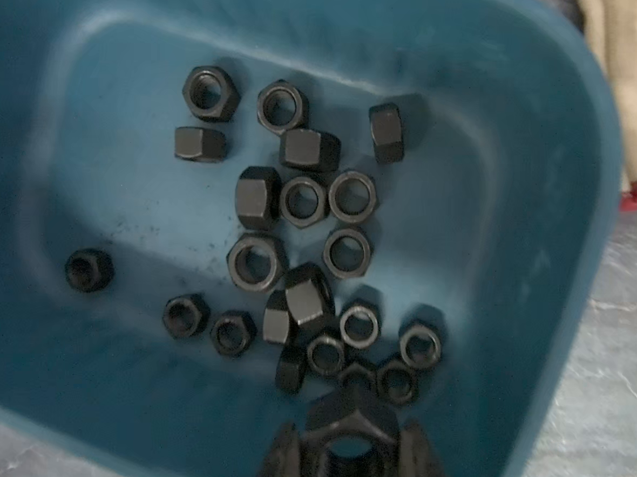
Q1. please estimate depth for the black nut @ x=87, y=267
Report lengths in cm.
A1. 17.5

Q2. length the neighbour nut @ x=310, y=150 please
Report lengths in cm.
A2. 2.4

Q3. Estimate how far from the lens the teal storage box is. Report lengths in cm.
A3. 15.9

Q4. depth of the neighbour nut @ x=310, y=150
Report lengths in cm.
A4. 14.3

